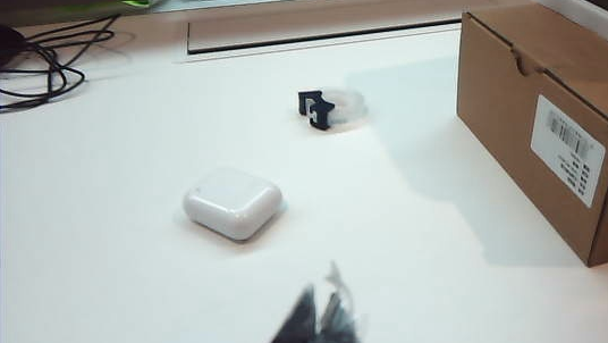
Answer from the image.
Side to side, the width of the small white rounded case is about 53 millimeters.
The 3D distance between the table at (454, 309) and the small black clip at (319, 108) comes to 193 millimeters.
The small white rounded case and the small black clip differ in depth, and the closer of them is the small white rounded case.
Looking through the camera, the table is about 267 millimeters away.
